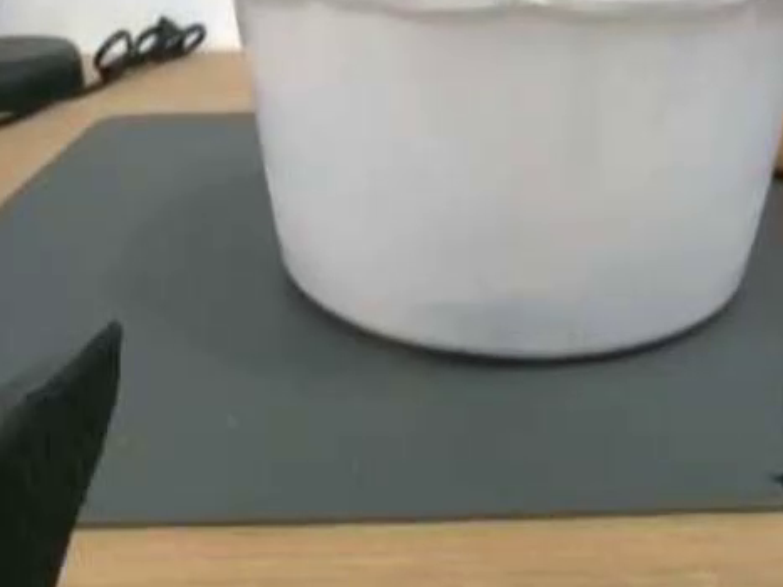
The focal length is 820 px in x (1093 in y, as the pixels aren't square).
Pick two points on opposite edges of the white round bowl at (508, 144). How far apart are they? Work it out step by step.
Actual size ≈ 17.3 cm
Edges: (260, 144), (778, 144)
Size in pixels = 778 - 260 = 518 px
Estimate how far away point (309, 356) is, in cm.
27.4
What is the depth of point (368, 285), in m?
0.27
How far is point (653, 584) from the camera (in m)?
0.19
